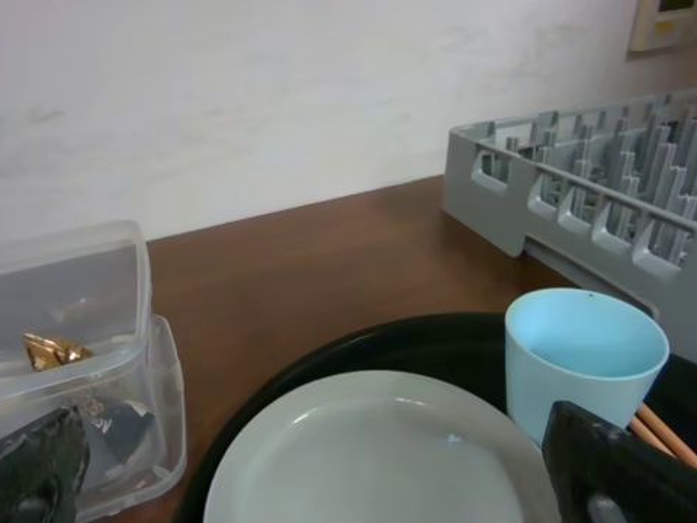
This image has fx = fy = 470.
dist the plain white wall @ column 217, row 100 to the pale wall panel @ column 678, row 22? I need it in m. Answer in JSON.
Answer: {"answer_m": 0.773}
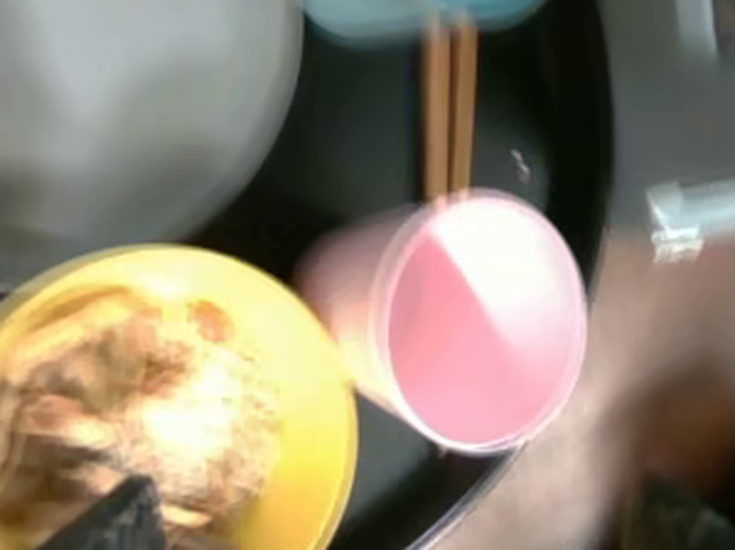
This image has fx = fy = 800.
dist the point at column 497, row 1 to the point at column 453, row 13? I need it in m. Answer in JSON.
Answer: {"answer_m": 0.019}
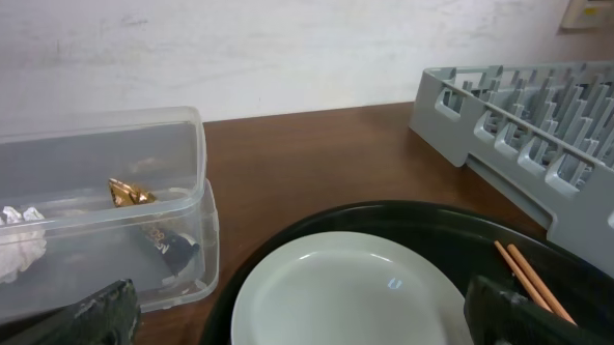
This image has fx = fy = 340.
dist the plate @ column 351, row 299 to the point at column 183, row 48? I need it in m. Answer in JSON.
Answer: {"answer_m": 0.461}
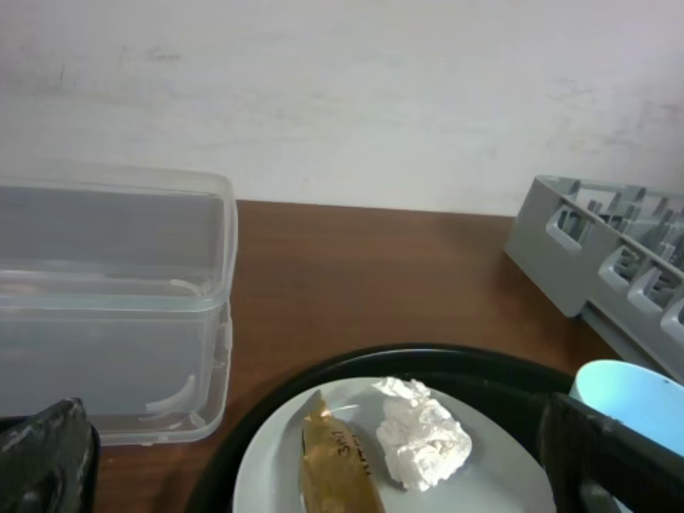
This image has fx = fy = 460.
dist the point at column 89, row 228 to the tissue @ column 422, row 431? I need it in m. Answer in JSON.
Answer: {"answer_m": 0.323}
